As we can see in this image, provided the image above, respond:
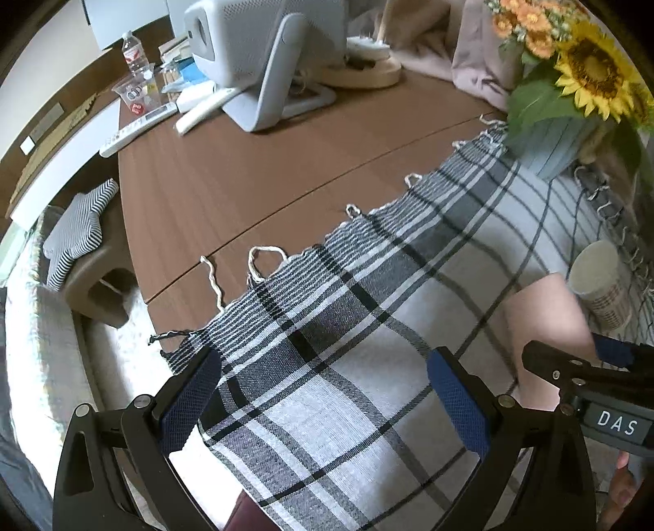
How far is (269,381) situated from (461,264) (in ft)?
0.555

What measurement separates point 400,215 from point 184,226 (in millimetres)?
196

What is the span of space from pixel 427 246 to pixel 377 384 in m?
0.112

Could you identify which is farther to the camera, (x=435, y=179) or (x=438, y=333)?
(x=435, y=179)

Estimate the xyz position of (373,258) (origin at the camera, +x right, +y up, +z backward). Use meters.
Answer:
(0.037, 0.014, -0.185)

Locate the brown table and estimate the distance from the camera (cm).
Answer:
(254, 180), 22.6 cm

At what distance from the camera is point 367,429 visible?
139 mm

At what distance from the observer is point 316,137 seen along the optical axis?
0.826 ft

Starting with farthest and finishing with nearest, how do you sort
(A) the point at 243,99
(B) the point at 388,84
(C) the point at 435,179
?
(B) the point at 388,84 → (A) the point at 243,99 → (C) the point at 435,179

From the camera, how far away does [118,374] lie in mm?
844

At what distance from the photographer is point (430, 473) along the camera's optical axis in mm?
122

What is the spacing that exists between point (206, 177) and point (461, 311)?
271 millimetres

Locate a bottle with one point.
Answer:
(133, 53)

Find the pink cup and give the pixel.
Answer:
[544, 323]

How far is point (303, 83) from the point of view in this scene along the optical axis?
29.9 cm

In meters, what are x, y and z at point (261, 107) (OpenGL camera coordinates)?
(-0.065, 0.177, -0.213)

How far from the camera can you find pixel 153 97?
12.23 inches

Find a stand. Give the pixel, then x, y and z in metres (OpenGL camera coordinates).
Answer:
(278, 78), at (-0.046, 0.199, -0.191)

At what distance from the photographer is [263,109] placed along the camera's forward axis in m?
0.216

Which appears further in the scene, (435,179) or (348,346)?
(435,179)

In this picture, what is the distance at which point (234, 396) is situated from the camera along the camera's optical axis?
14.7 centimetres
